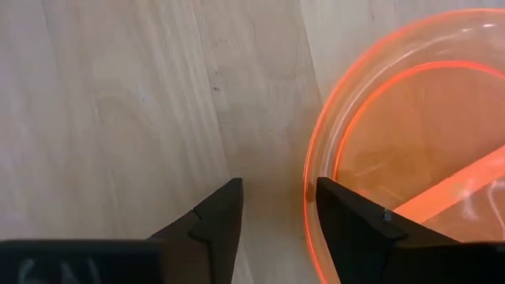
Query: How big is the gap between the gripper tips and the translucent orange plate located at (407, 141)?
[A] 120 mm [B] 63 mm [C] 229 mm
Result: [B]
